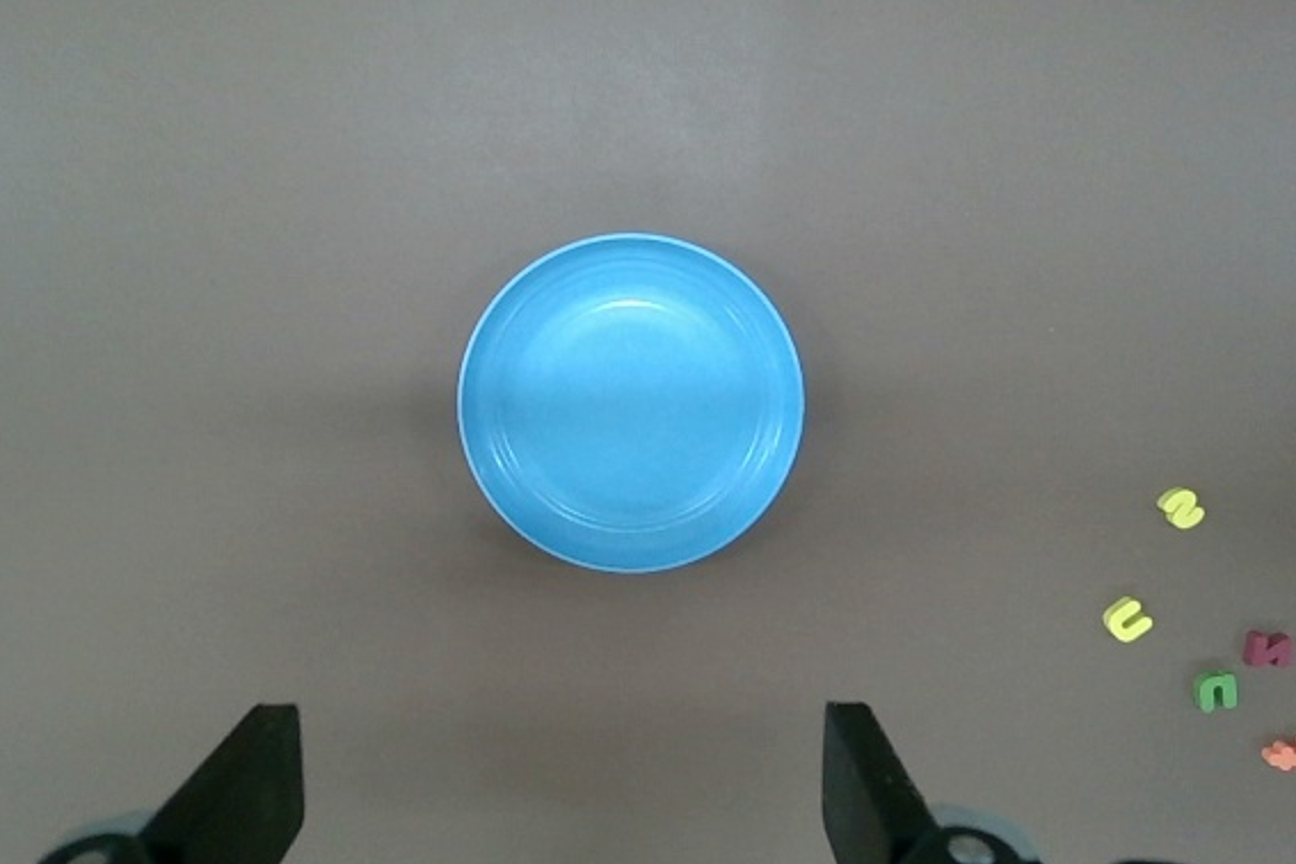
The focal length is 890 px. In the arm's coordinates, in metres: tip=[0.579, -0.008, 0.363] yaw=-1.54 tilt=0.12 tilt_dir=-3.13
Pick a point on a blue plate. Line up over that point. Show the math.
Blue plate: pixel (632, 378)
Going straight down, the gripper lands at: (605, 366)
Error right in the image ≈ 0.016 m
Error up in the image ≈ -0.006 m
Image right, in the arm's axes = (cos(yaw), sin(yaw)) = (cos(-1.54), sin(-1.54)) = (0.031, -1.000)
Image up, in the arm's axes = (-sin(yaw), cos(yaw)) = (1.000, 0.031)
Move = error right * image right + error up * image up = 0.016 * (0.031, -1.000) + (-0.006) * (1.000, 0.031) = (-0.006, -0.016) m
Target = tip + move = (0.579, -0.008) + (-0.006, -0.016) = (0.573, -0.024) m
Length of the move = sqrt((-0.006)^2 + (-0.016)^2) = 0.017 m
Lined up to begin with (within 0.02 m)? 0.017 < 0.02, so yes
